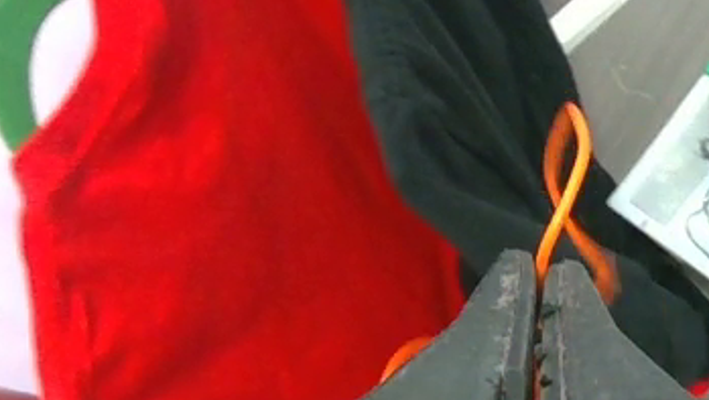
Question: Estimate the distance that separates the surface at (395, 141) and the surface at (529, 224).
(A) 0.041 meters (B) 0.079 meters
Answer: B

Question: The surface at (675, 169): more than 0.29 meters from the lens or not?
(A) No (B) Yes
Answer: B

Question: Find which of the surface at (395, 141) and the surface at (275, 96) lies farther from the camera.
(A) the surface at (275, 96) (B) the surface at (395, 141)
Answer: A

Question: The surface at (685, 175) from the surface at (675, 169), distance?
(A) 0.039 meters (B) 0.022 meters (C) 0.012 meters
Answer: C

